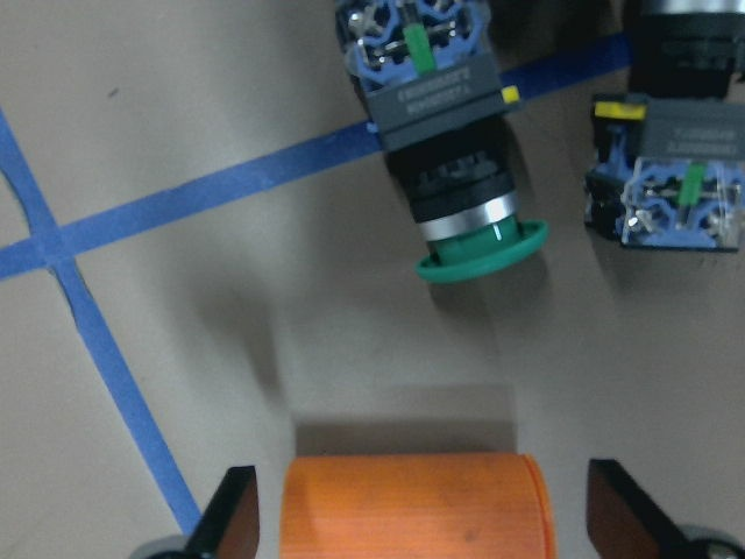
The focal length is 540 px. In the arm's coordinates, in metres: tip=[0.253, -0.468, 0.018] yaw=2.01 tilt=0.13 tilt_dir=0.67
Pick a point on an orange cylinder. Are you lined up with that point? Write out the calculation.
Orange cylinder: pixel (438, 506)
Where the gripper would land: (413, 453)
Error right in the image ≈ 0.006 m
Error up in the image ≈ -0.009 m
Image right, in the arm's axes = (cos(yaw), sin(yaw)) = (cos(2.01), sin(2.01)) = (-0.425, 0.905)
Image up, in the arm's axes = (-sin(yaw), cos(yaw)) = (-0.905, -0.425)
Move = error right * image right + error up * image up = 0.006 * (-0.425, 0.905) + (-0.009) * (-0.905, -0.425) = (0.006, 0.009) m
Goal = tip + move = (0.253, -0.468) + (0.006, 0.009) = (0.259, -0.459) m
Distance to move = sqrt(0.006^2 + 0.009^2) = 0.011 m
Lined up (within 0.02 m)? 0.011 < 0.02, so yes
